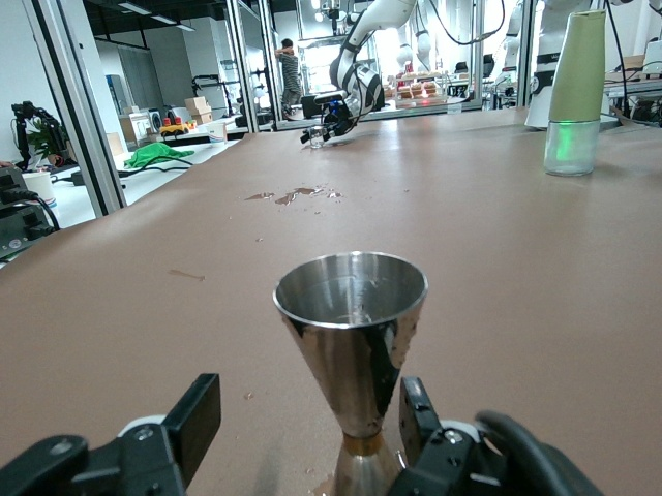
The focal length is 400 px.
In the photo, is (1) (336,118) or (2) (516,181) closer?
(2) (516,181)

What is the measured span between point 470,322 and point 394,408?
0.343ft

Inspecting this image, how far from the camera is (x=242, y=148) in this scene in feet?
4.524

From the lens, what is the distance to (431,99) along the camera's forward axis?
243.8 centimetres

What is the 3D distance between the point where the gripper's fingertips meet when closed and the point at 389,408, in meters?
0.085

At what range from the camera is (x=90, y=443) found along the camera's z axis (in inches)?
9.08

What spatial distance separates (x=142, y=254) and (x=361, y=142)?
2.797ft

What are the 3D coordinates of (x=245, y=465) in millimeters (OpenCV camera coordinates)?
(-46, 111, 207)

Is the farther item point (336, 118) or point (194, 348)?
point (336, 118)

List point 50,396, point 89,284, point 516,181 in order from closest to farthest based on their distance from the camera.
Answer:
point 50,396
point 89,284
point 516,181

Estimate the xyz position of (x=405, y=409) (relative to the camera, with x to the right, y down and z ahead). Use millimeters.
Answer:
(24, 54, 136)

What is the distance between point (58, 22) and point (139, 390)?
1.884ft

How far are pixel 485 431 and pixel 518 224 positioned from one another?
1.336 ft

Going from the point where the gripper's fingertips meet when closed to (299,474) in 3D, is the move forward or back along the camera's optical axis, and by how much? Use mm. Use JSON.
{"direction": "forward", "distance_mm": 34}

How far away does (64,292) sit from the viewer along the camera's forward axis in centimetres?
42.5

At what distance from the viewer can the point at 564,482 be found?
9.1cm

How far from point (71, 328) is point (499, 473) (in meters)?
0.376

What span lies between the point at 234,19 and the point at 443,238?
5.242 ft

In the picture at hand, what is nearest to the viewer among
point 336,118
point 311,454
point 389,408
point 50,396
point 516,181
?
point 311,454

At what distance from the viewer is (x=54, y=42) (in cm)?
56.7

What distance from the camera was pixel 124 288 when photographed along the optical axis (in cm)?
42.0

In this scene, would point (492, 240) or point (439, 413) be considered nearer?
point (439, 413)

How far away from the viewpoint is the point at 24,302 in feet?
1.365

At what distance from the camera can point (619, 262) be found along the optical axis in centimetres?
36.3

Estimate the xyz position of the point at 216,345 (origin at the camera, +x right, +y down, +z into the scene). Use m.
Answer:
(-0.091, 0.072, 0.309)

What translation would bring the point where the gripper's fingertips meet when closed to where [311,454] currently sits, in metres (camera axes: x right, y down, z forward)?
(-0.001, 0.044, 0.045)

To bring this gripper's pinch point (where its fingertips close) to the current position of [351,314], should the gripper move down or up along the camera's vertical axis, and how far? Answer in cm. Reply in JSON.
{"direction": "up", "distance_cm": 4.0}
